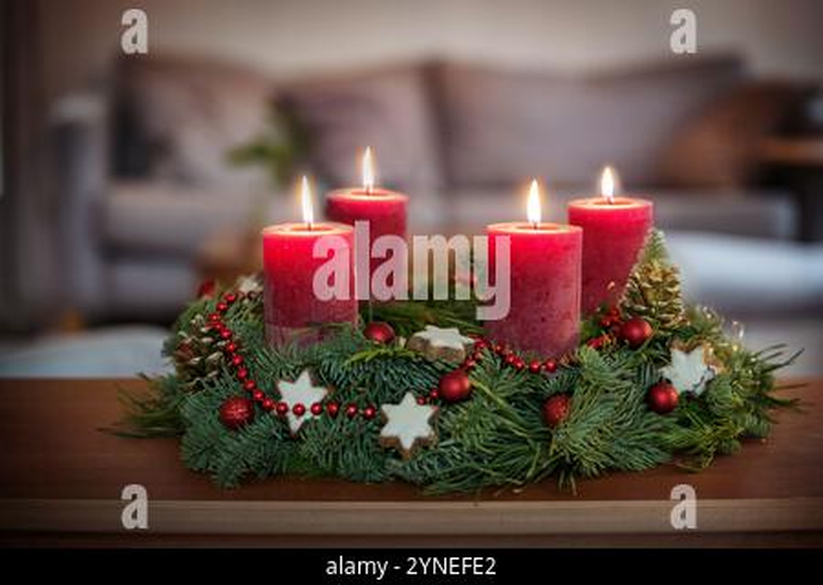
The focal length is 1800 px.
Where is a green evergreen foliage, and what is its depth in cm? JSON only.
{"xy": [472, 423], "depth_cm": 135.4}
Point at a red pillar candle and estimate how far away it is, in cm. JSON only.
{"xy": [540, 284], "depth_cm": 137.0}
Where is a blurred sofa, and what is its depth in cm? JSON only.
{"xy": [417, 145], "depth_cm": 459.6}
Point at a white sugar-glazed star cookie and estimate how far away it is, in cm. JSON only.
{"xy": [441, 344], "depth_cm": 137.6}
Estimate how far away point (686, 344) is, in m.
1.433
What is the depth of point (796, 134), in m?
4.382
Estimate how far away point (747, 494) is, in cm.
134.6
